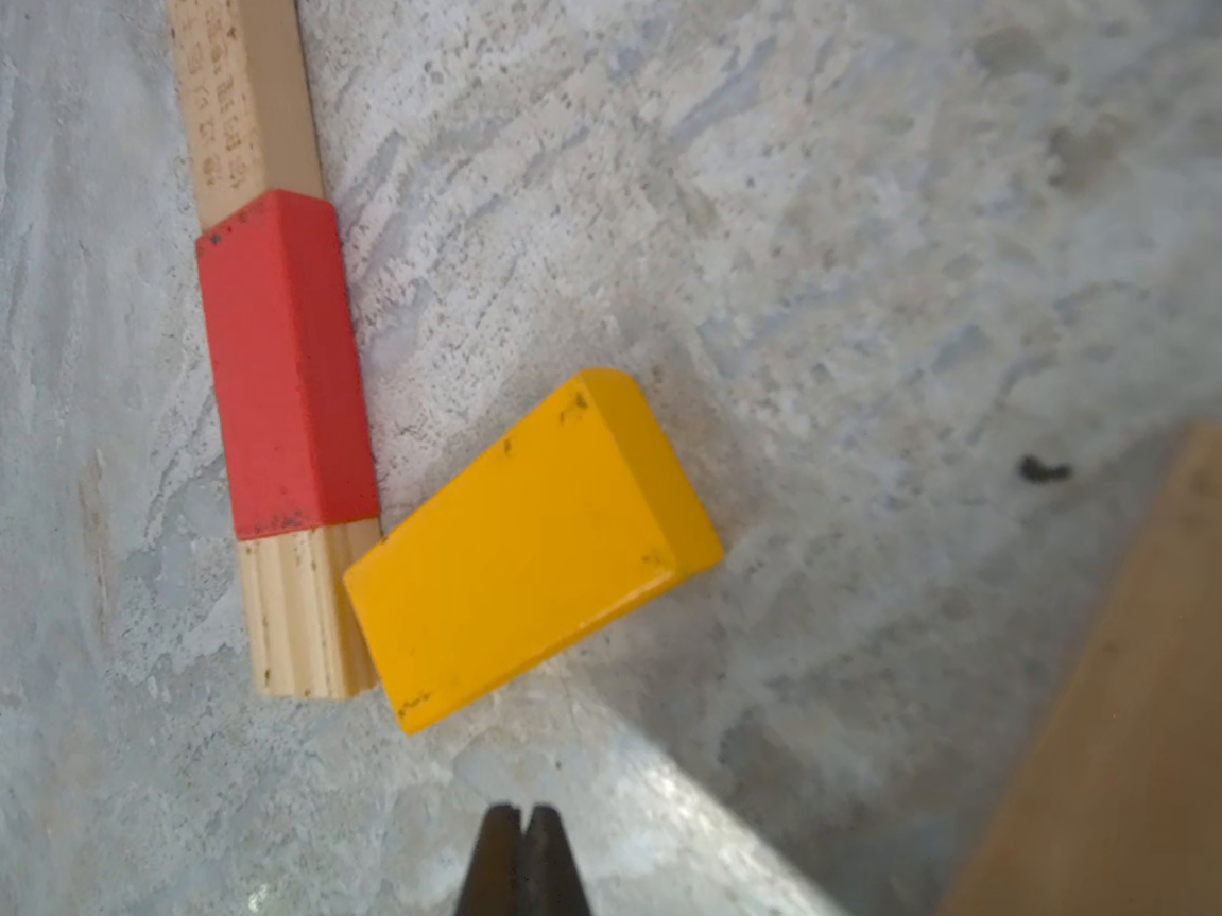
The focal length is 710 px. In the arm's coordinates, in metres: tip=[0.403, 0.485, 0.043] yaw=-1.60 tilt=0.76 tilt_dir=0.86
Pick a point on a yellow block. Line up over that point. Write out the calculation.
Yellow block: at (526, 553)
Where the gripper would land: (615, 782)
Error right in the picture: about -0.005 m
Error up in the picture: about 0.035 m
Picture right, in the arm's axes = (cos(yaw), sin(yaw)) = (cos(-1.60), sin(-1.60)) = (-0.029, -1.000)
Picture up, in the arm's axes = (-sin(yaw), cos(yaw)) = (1.000, -0.029)
Move = error right * picture right + error up * picture up = -0.005 * (-0.029, -1.000) + 0.035 * (1.000, -0.029) = (0.035, 0.004) m
Target = tip + move = (0.403, 0.485) + (0.035, 0.004) = (0.438, 0.489) m
Length of the move = sqrt(0.035^2 + 0.004^2) = 0.035 m
Lined up already (within 0.02 m)? 0.035 >= 0.02, so no
